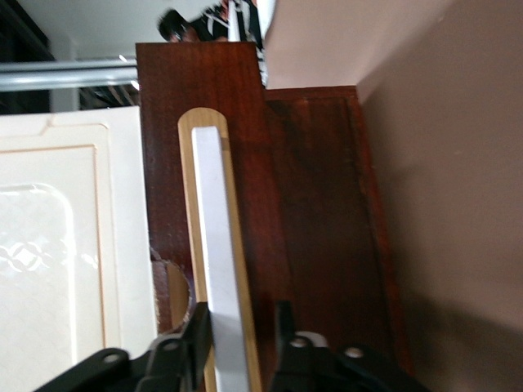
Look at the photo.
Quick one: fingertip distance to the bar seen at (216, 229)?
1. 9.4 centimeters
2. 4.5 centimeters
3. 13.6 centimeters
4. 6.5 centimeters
2
